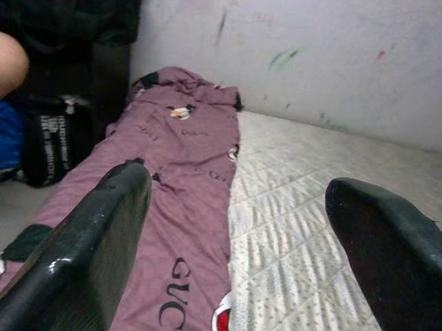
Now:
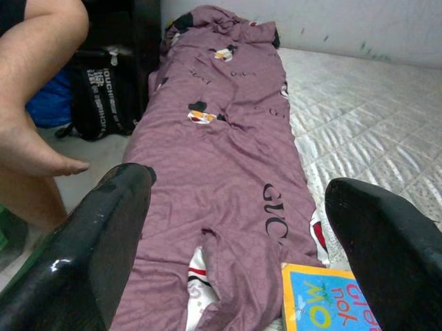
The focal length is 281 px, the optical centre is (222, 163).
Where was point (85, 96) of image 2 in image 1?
[36, 140]
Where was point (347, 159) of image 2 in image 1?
[284, 232]
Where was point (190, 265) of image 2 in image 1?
out of view
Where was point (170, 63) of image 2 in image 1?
[125, 117]
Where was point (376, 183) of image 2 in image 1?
[310, 261]
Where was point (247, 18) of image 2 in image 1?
[213, 82]
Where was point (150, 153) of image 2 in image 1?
[61, 211]
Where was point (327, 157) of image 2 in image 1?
[262, 228]
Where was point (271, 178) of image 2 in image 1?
[188, 250]
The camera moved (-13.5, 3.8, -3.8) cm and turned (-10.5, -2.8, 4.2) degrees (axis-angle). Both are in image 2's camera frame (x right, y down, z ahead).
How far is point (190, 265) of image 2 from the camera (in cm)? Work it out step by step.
In image 1: out of view, so can't triangulate
Estimated depth: about 40.2 cm
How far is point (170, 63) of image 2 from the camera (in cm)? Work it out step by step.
In image 1: (125, 117)
Lens distortion: small
With the camera's turn undone = (125, 117) rotated by (10.5, 2.8, -4.2) degrees = (131, 70)
Parallax in x = 131 - 170 = -39 px
Pixels from centre = 131 - 222 = -91 px
Depth = (focal length * move right - pixels from centre * move ahead) / parallax = (281 * (-13.5) - (-91) * (-3.8)) / (-39) = (-3793.5 - 345.8) / (-39) = -4139.3 / (-39) = 106.1 cm
